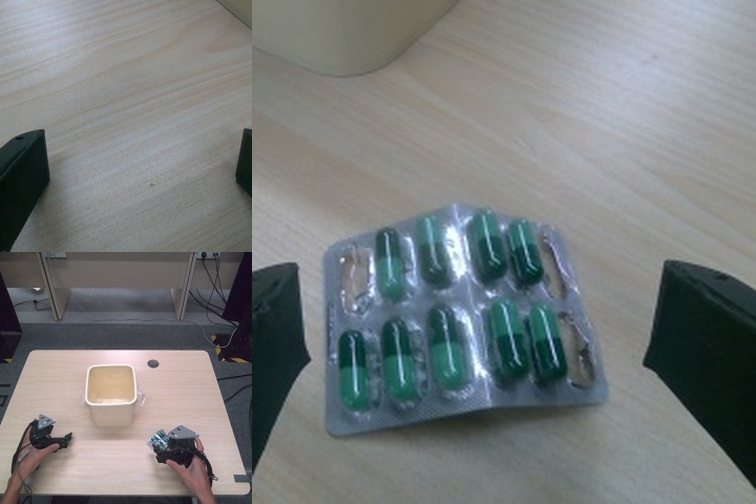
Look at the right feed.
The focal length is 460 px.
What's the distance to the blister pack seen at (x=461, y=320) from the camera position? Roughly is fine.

0.12 m.

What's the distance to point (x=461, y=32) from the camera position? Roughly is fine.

0.20 m.

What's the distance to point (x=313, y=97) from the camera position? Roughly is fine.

0.17 m.

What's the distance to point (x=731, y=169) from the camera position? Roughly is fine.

0.19 m.

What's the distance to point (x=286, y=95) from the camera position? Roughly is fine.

0.17 m.

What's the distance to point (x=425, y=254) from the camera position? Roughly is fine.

0.12 m.

